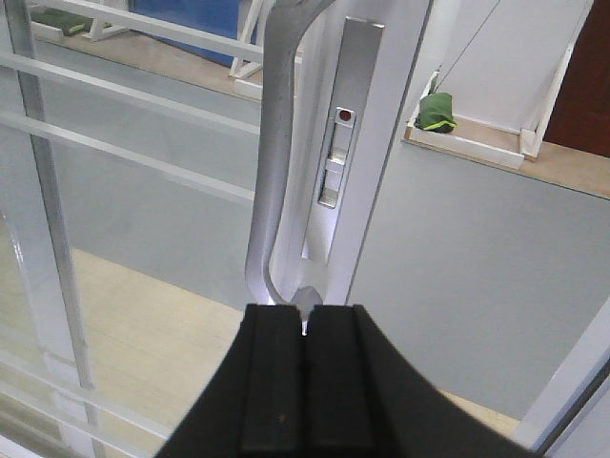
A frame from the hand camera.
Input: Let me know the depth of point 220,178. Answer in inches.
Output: 17.5 in
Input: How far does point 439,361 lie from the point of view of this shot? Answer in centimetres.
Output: 136.8 cm
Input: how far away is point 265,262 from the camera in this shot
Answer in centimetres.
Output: 36.8 cm
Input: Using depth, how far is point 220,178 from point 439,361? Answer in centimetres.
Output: 113.7 cm
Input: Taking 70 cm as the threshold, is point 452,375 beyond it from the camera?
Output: yes
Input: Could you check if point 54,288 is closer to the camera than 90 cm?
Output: yes
